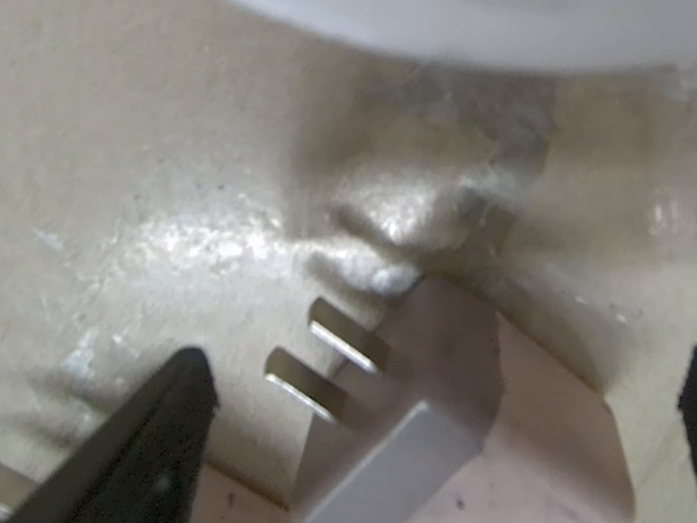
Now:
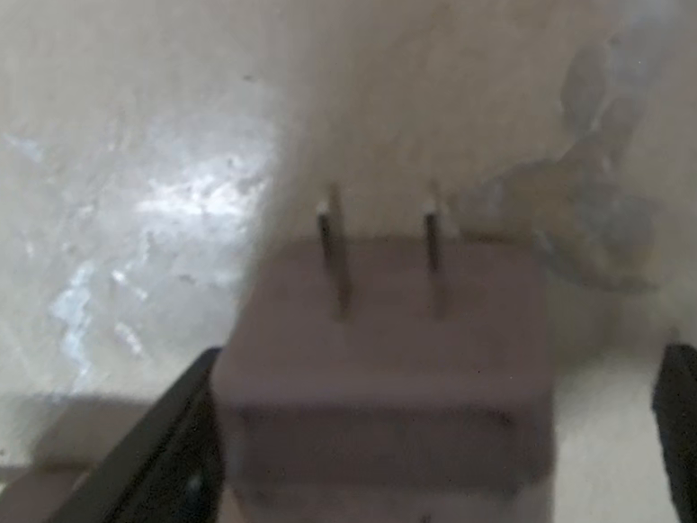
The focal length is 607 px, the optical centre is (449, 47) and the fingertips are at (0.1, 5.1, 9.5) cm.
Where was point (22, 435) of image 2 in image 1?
[31, 469]
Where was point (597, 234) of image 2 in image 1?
[491, 302]
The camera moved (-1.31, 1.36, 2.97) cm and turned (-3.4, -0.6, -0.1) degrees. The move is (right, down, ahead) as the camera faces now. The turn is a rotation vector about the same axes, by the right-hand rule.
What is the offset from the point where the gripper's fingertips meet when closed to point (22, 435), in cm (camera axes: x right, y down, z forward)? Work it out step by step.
In image 1: (31, 469)
Lens distortion: small
Corrected for the turn = (31, 469) rotated by (3.4, 0.6, 0.1) degrees = (55, 414)
Disparity in x = 55 − 22 = 33 px
Pixels from centre = 55 − 449 = -394 px
Depth = (focal length × move right − pixels from centre × move ahead) ÷ disparity = (607 × (-1.31) − (-394) × 2.97) ÷ 33 = (-795.17 − (-1170.18)) ÷ 33 = 375.01 ÷ 33 = 11.4 cm
Right of the camera ≈ -8.0 cm
Down from the camera ≈ 6.8 cm
From the fingertips = (right, down, depth) − fingertips = (-8.0, 6.8, 11.4) − (0.1, 5.1, 9.5) = (-8.1, 1.7, 1.9) cm
Between the fingers? no
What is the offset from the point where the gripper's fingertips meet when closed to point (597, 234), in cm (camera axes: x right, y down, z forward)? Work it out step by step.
In image 1: (491, 302)
Lens distortion: small
Corrected for the turn = (491, 302) rotated by (3.4, 0.6, 0.1) degrees = (496, 261)
Disparity in x = 496 − 597 = -101 px
Pixels from centre = 496 − 449 = 47 px
Depth = (focal length × move right − pixels from centre × move ahead) ÷ disparity = (607 × (-1.31) − 47 × 2.97) ÷ (-101) = (-795.17 − 139.59) ÷ (-101) = -934.76 ÷ (-101) = 9.3 cm
Right of the camera ≈ 2.3 cm
Down from the camera ≈ 2.7 cm
From the fingertips = (right, down, depth) − fingertips = (2.3, 2.7, 9.3) − (0.1, 5.1, 9.5) = (2.2, -2.4, -0.2) cm
Between the fingers? no
